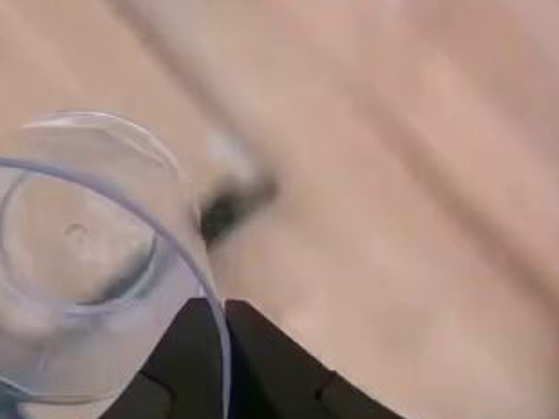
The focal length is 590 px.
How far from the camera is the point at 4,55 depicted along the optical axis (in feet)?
1.173

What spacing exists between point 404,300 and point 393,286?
0.011 meters

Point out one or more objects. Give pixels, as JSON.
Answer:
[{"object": "tiny clear cup", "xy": [15, 271]}]

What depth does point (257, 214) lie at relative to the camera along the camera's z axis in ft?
1.292

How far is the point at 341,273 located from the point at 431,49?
14.9 cm

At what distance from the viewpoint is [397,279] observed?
1.280 feet

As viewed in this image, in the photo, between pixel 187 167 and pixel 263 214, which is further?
pixel 263 214

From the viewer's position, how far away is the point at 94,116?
354 millimetres

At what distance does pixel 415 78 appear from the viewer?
1.260 ft

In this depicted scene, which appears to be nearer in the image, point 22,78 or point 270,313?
point 22,78

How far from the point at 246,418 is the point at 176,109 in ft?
0.938

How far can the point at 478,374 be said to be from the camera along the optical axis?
1.278 feet

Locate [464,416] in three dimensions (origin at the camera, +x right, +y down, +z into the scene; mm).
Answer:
(114, 131, 391)

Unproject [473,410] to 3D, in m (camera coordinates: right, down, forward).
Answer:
(0.119, 0.127, 0.391)

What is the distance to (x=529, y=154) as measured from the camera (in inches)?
15.04

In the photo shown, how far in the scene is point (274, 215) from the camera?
0.393 metres

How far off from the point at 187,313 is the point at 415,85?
0.318 metres

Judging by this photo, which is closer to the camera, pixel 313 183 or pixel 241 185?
pixel 241 185
